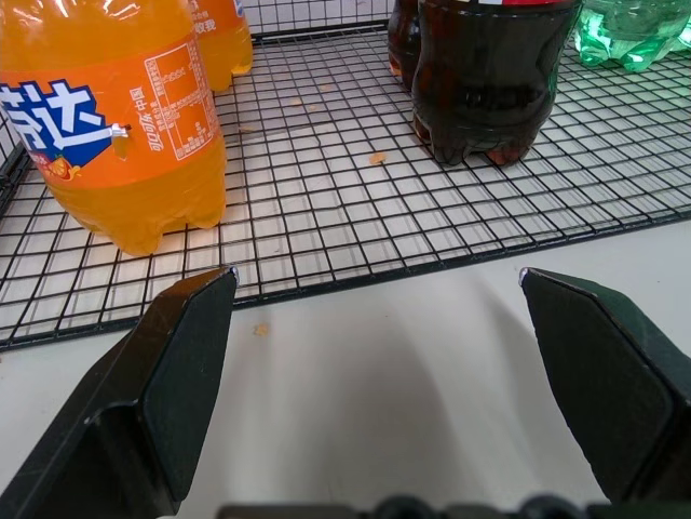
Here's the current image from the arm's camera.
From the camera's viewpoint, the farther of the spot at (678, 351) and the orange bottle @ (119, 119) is the orange bottle @ (119, 119).
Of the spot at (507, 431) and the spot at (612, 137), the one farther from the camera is the spot at (612, 137).
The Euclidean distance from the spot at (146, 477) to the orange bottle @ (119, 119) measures 10.4 centimeters.
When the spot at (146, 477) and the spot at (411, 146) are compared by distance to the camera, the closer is the spot at (146, 477).
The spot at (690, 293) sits 14.4 centimeters from the camera.
